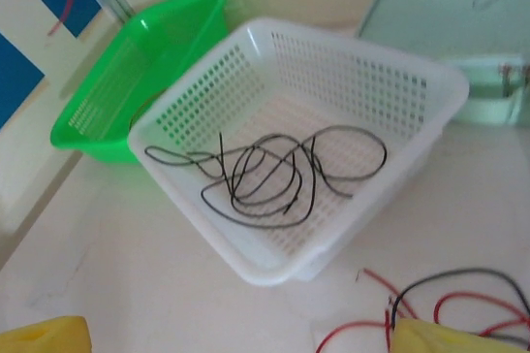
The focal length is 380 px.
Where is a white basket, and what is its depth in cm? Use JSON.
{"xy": [203, 98], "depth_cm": 55.6}
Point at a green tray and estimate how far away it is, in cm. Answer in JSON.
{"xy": [110, 89], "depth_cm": 76.1}
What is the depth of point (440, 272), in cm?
34.6
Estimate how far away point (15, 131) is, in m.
0.74
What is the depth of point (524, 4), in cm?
35.7
